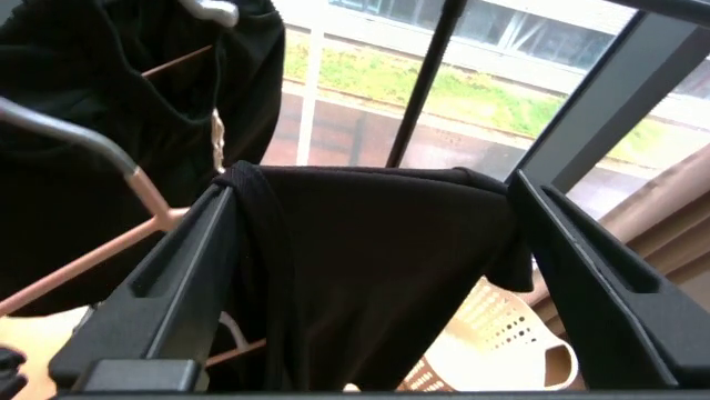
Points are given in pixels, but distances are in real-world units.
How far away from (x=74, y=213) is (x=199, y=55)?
0.24 m

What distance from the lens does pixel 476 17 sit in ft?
2.40

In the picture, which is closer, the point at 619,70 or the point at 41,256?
the point at 41,256

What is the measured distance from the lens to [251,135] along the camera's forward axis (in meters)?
0.56

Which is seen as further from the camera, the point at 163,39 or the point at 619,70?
the point at 619,70

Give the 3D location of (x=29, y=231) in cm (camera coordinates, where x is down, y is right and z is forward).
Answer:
(3.7, -38.0, 41.6)

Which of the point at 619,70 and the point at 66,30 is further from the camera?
the point at 619,70

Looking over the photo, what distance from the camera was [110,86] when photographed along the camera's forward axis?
14.87 inches

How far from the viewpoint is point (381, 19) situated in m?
0.75

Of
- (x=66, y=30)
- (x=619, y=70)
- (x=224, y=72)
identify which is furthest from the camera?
(x=619, y=70)

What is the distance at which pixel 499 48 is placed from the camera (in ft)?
2.56

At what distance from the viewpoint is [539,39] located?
30.14 inches

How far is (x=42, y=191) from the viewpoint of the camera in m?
0.40

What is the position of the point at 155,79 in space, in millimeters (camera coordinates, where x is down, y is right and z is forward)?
(-141, -231, 416)

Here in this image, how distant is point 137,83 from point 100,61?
4.0 cm

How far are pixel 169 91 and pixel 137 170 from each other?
106 millimetres

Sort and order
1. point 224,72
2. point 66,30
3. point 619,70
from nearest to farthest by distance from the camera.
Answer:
point 66,30, point 224,72, point 619,70

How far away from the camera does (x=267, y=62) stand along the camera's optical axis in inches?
20.31

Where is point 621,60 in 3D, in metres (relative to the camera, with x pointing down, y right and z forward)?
(-0.270, 0.520, 0.689)

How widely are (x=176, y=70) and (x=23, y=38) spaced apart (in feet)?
0.45

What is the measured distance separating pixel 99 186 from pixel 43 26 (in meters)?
0.17

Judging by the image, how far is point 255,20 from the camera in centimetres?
46.7
